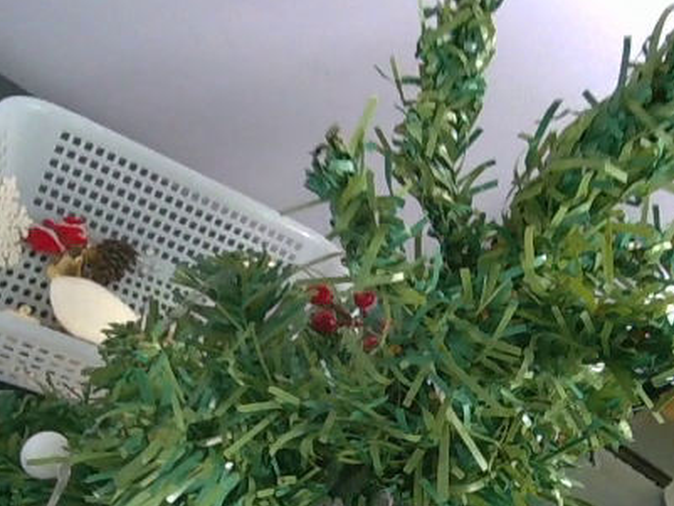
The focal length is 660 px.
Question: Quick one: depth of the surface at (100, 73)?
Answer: It's about 0.831 metres away.

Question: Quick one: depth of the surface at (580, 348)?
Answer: It's about 0.142 metres away.

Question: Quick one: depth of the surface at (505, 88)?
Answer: It's about 0.753 metres away.

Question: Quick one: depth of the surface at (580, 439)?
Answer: It's about 0.169 metres away.

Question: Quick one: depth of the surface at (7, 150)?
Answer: It's about 0.564 metres away.

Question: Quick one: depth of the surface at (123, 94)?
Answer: It's about 0.838 metres away.

